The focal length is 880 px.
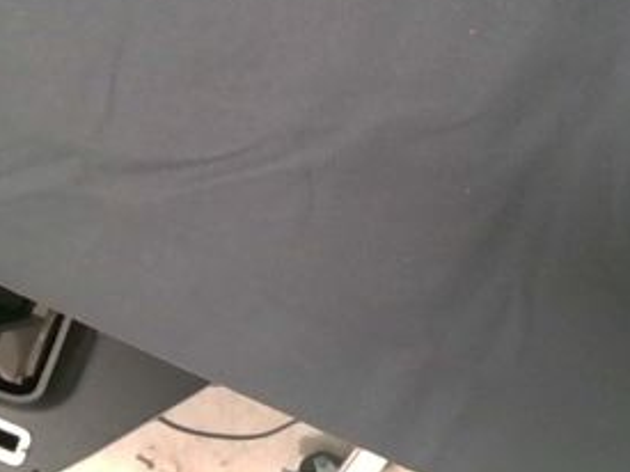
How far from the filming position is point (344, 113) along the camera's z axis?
1.036 ft

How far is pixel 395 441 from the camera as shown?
36.4 cm

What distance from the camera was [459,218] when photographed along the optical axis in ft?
1.07

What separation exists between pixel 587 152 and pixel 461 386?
105 mm

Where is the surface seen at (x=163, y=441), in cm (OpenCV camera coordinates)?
(-25.2, 33.9, 148.8)

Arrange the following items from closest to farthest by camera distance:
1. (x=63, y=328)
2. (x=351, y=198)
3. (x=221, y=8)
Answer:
(x=221, y=8) < (x=351, y=198) < (x=63, y=328)

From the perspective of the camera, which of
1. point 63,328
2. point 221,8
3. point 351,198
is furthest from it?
point 63,328

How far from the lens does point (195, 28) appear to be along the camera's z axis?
308 millimetres

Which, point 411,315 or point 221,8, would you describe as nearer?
point 221,8

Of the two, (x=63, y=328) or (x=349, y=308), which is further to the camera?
(x=63, y=328)

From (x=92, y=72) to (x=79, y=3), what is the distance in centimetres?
2.5

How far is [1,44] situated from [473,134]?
0.572 feet

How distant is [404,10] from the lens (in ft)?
0.98

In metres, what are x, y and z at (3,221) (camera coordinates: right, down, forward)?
(-0.122, -0.006, 0.343)

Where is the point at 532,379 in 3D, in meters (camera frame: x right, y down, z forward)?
(0.085, 0.055, 0.349)

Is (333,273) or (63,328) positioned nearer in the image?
(333,273)

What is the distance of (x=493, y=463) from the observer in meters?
0.36

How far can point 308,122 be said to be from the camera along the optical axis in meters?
0.32

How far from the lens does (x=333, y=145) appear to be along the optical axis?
321 mm

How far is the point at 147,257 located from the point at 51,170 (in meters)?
0.05

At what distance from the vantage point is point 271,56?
31.0cm

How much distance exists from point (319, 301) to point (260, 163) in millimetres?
59

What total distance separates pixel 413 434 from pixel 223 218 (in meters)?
0.12
